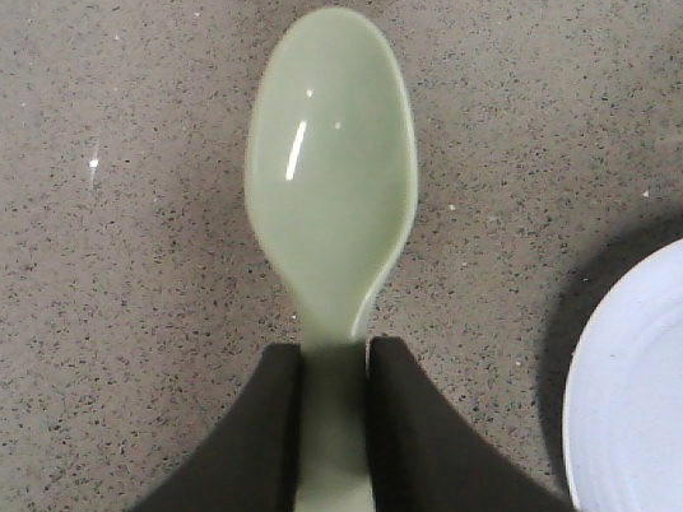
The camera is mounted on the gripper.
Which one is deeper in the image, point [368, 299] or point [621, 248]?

point [621, 248]

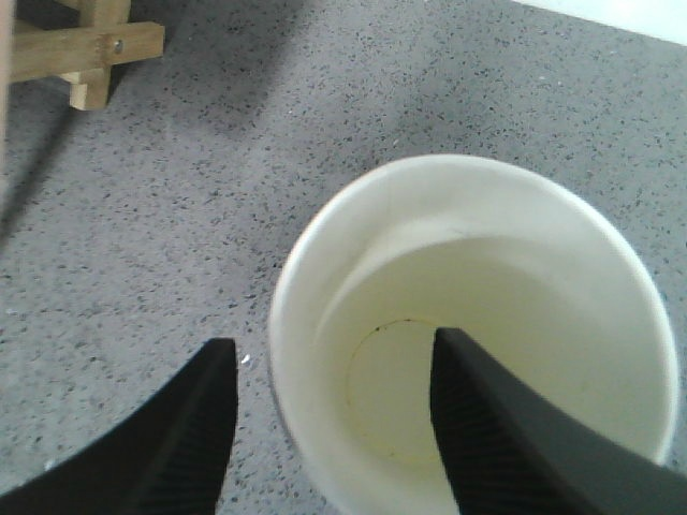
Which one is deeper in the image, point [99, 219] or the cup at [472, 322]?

point [99, 219]

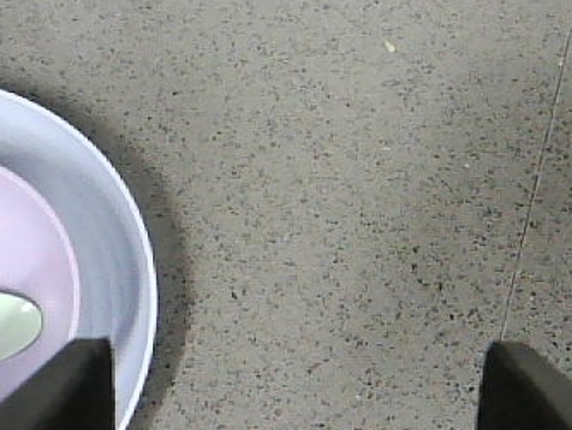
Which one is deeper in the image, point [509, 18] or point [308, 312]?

point [509, 18]

